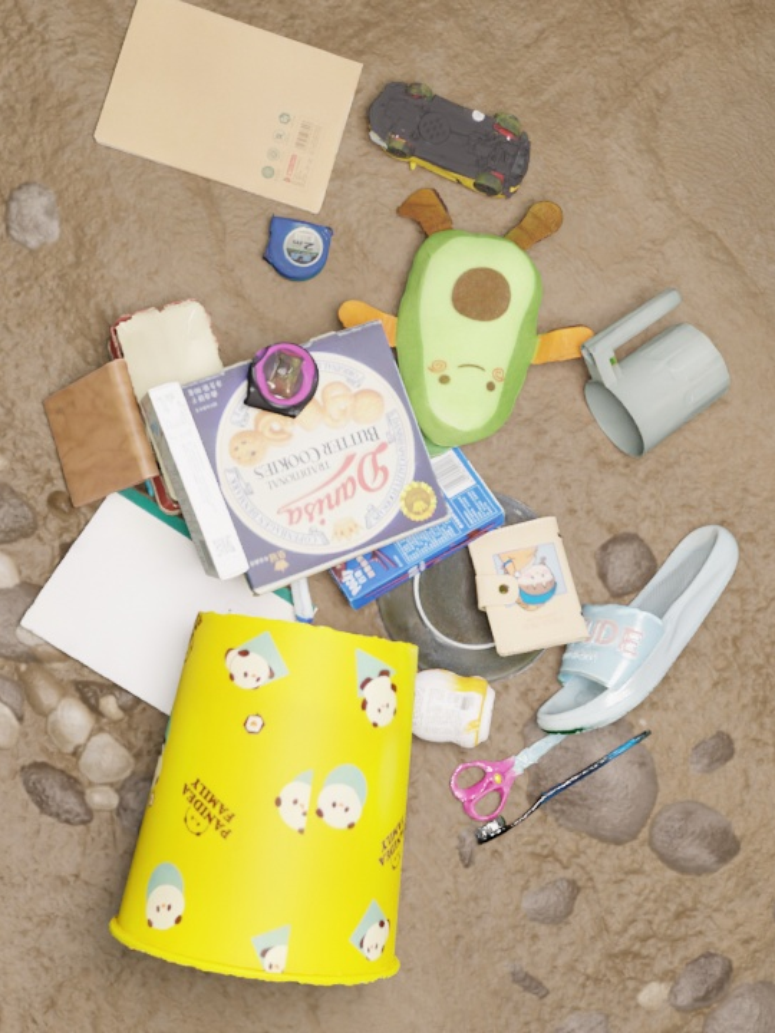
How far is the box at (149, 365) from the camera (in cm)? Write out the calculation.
Edges: (122, 315), (177, 510)
Actual size ≈ 17.2 cm
Size in pixels = √((177 - 122)² + (510 - 315)²) = 203 px
Focal length ≈ 1320 px
Distance = focal length × actual size / size in pixels = 1320 × 17.2 / 203 = 111.8 cm
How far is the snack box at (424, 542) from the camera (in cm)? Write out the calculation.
Edges: (331, 573), (484, 481)
Actual size ≈ 15.7 cm
Size in pixels = √((484 - 331)² + (573 - 481)²) = 179 px
Distance = focal length × actual size / size in pixels = 1320 × 15.7 / 179 = 115.8 cm
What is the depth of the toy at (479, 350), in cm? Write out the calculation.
Edges: (385, 335), (561, 209)
Actual size ≈ 19.0 cm
Size in pixels = √((561 - 385)² + (335 - 209)²) = 216 px
Distance = focal length × actual size / size in pixels = 1320 × 19.0 / 216 = 116.1 cm
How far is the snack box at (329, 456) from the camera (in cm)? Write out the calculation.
Edges: (249, 363), (321, 572)
Actual size ≈ 18.3 cm
Size in pixels = √((321 - 249)² + (572 - 363)²) = 221 px
Distance = focal length × actual size / size in pixels = 1320 × 18.3 / 221 = 109.3 cm
